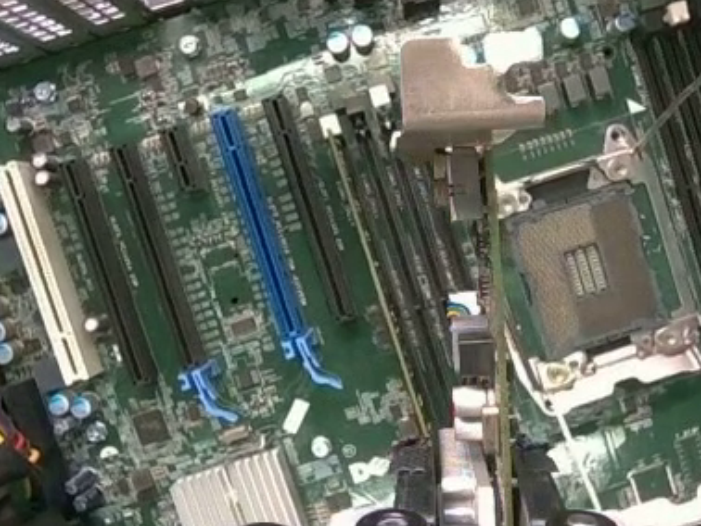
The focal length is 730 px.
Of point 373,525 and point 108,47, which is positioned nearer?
point 373,525

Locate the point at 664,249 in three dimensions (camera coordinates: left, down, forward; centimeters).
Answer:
(-12.4, -0.6, 27.7)

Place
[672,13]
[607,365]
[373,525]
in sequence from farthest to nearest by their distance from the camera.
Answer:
[607,365]
[672,13]
[373,525]

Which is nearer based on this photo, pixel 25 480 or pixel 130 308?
pixel 25 480

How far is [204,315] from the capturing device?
293 mm

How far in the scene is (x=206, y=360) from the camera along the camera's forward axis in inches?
11.39

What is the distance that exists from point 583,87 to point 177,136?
0.509 feet

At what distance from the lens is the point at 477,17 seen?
0.278 m

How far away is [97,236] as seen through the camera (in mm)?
291

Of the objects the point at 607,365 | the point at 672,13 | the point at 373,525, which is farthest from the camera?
the point at 607,365

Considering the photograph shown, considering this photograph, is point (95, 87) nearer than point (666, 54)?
No

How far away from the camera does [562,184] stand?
0.278 meters

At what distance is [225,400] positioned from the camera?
29.4 cm

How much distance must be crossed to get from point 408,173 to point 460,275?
44 mm

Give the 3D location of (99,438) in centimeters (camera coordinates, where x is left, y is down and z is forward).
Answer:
(9.7, 6.8, 29.6)

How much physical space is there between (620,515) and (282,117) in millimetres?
187

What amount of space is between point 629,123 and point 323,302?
0.139 m

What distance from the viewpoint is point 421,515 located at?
119 mm

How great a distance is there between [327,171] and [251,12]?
68 millimetres

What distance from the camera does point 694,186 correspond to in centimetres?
27.3

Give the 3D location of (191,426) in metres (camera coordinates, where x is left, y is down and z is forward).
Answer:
(0.062, 0.064, 0.296)

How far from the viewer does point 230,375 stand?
0.293 meters

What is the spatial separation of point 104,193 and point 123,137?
0.023 metres
